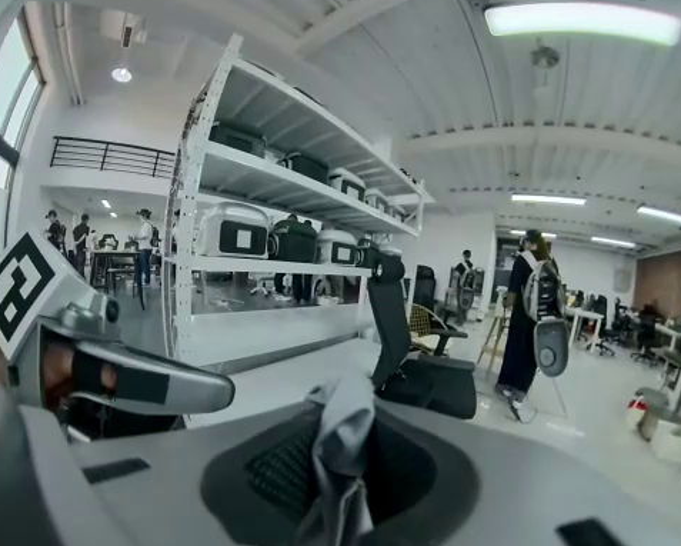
The distance between the lens and pixel [253, 363] is 1.56 m.
The distance between the lens and pixel [386, 315] is 1.09 m.
The distance between the lens and pixel [436, 233] is 5.27 m.
